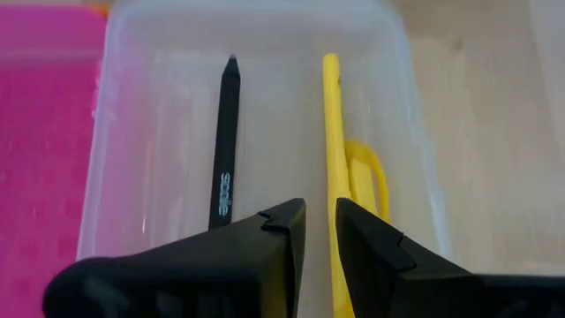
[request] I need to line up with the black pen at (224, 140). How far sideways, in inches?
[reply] Left by 1.6 in.
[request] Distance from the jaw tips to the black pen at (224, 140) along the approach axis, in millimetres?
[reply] 44 mm.
